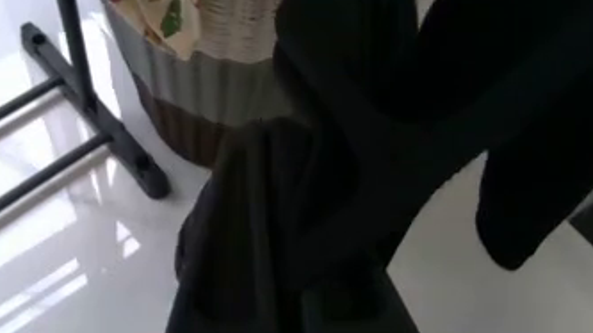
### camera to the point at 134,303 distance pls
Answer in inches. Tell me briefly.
Roughly 32.8 in.

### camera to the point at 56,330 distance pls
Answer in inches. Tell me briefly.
Roughly 31.2 in.

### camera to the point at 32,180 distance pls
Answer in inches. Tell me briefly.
Roughly 34.0 in.

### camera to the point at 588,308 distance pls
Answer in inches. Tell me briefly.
Roughly 38.9 in.

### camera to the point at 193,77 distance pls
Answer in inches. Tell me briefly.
Roughly 28.6 in.

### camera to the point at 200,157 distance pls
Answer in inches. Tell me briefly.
Roughly 36.5 in.

